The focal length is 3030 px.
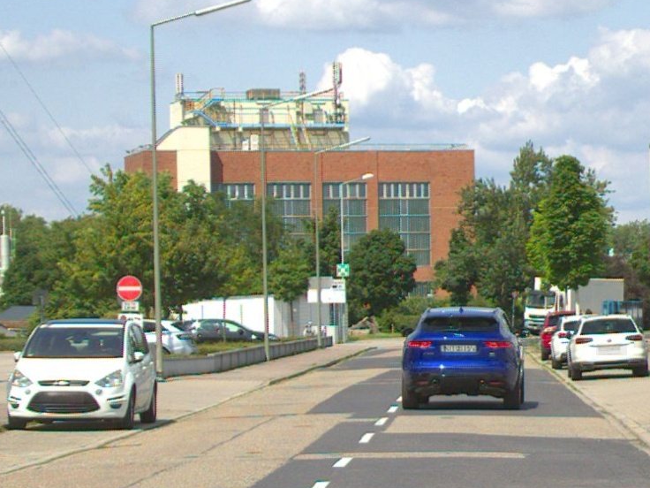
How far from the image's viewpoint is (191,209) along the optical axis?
8032cm

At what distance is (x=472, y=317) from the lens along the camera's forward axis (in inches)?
1889

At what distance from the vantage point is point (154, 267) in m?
79.8

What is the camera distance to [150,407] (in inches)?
1747

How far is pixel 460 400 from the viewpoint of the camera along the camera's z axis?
4831 cm
